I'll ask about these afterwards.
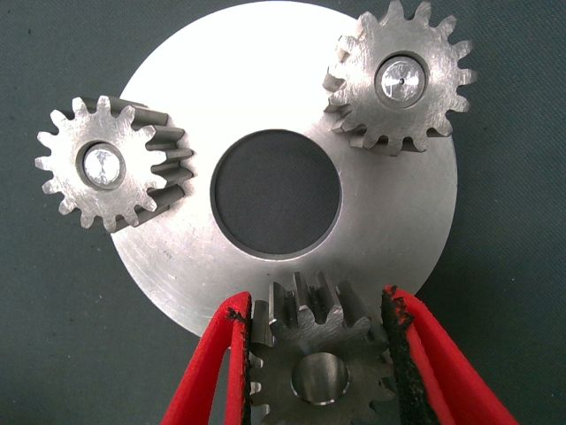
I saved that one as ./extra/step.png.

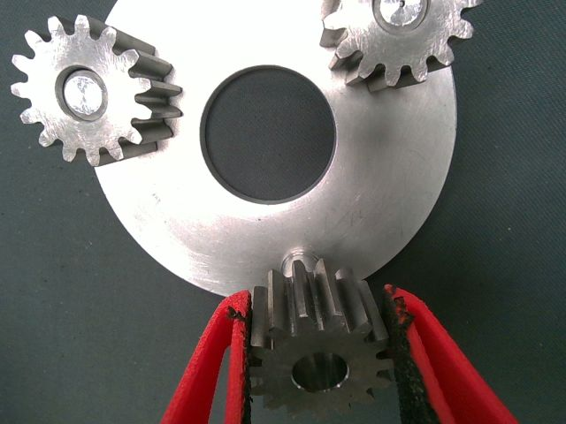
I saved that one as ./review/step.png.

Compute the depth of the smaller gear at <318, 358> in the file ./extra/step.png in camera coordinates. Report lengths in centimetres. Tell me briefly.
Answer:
That's 8.9 cm.
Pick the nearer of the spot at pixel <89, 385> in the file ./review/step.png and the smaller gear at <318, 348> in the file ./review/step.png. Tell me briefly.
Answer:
The smaller gear at <318, 348> in the file ./review/step.png sits closer.
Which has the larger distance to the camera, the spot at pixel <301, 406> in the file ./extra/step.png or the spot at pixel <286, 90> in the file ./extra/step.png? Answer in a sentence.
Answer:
That would be the spot at pixel <286, 90> in the file ./extra/step.png.
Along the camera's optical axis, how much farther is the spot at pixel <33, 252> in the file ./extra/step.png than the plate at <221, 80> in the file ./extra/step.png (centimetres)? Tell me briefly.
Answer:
About 2.3 cm further away.
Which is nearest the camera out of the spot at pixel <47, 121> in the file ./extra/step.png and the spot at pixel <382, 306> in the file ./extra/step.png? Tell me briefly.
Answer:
The spot at pixel <382, 306> in the file ./extra/step.png is closest.
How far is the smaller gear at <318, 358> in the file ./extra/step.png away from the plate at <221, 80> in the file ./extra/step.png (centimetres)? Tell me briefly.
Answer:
9.8 cm
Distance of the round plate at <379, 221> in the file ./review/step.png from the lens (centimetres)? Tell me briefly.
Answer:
13.3 cm.
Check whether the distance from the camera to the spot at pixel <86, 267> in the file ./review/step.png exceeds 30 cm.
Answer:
no
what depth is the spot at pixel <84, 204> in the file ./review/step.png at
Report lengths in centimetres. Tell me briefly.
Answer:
It's about 14.2 cm away.
